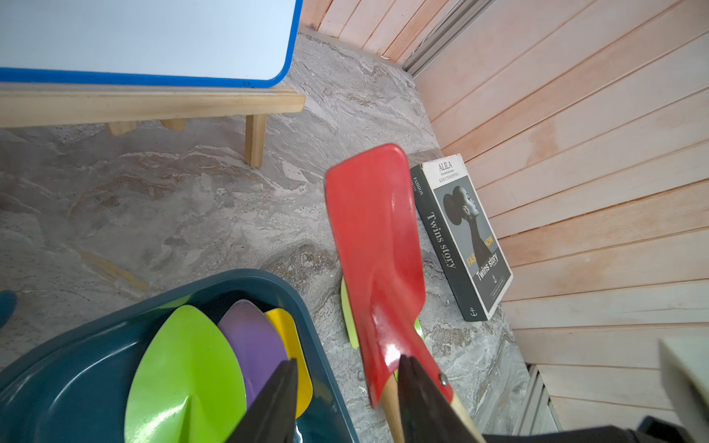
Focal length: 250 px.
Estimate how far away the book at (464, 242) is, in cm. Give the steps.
True span: about 27.0 cm
Opposite edges: (430, 161), (494, 311)
Span in pixels = sqrt((494 - 430)^2 + (311 - 161)^2) = 163 px
Depth = focal length * true span / span in pixels = 250 * 27.0 / 163 = 41.4 cm
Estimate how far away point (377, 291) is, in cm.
11.6
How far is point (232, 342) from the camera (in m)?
0.187
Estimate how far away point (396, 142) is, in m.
0.465
